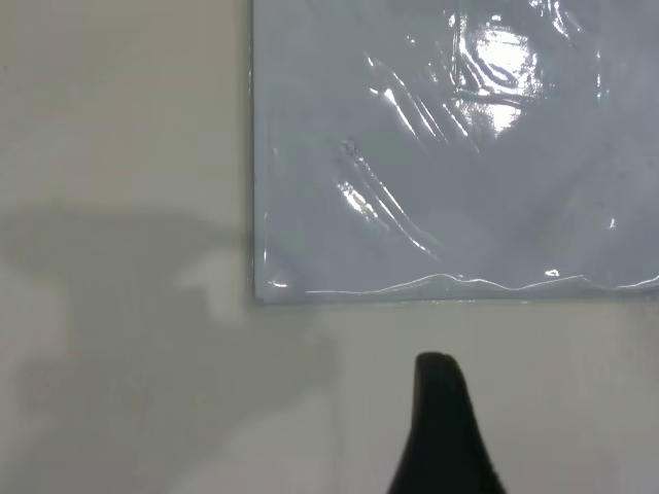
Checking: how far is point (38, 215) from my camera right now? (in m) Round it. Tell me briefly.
Measured from the camera, point (38, 215) is 0.30m away.
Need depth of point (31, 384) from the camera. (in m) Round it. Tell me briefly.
From the lens, point (31, 384) is about 0.30m away.
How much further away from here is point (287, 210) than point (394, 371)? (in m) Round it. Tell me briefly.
Depth-wise, point (287, 210) exceeds point (394, 371) by 0.22m.
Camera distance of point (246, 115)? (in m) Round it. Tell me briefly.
The scene depth at point (246, 115) is 0.33m.
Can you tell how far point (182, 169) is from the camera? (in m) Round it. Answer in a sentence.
Relative to the camera, point (182, 169) sits at a depth of 0.32m.
